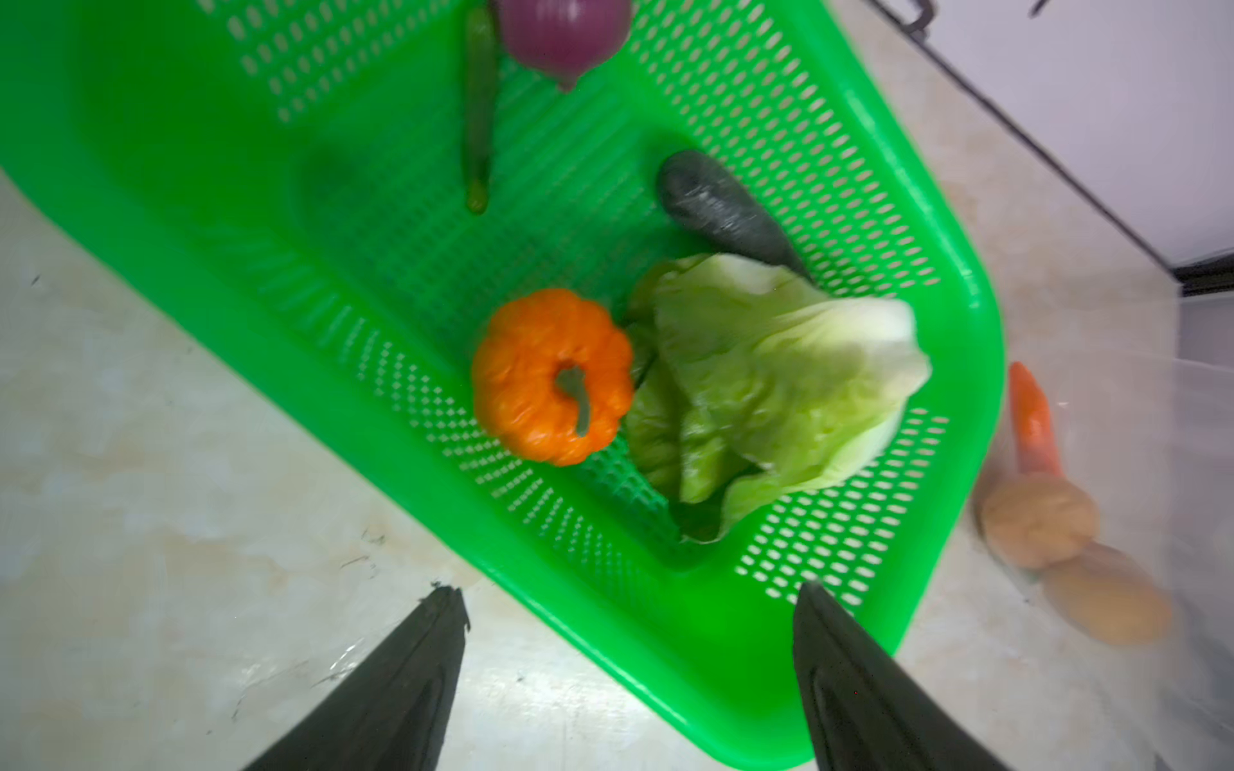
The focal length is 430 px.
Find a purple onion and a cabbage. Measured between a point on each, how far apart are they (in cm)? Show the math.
Purple onion: at (559, 36), depth ≈ 19.9 cm
Cabbage: at (786, 373), depth ≈ 18.4 cm
Difference in the image plane ≈ 17.6 cm
Depth difference = 19.9 - 18.4 = 1.5 cm
Straight-line distance = √(difference in the image plane² + depth difference²) = √(17.6² + 1.5²) = 17.7 cm
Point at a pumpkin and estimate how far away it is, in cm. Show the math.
Position in the image: (554, 357)
Edges: (521, 457), (586, 300)
Span in pixels = √((586 - 521)² + (457 - 300)²) = 170 px
True span ≈ 7.1 cm
Distance from the camera = focal length · true span / span in pixels = 430 · 7.1 / 170 = 18.0 cm
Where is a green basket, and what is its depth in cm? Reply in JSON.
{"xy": [336, 226], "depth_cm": 20.6}
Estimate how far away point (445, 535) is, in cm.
12.9
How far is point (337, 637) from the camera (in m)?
0.200
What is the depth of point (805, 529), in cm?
24.6
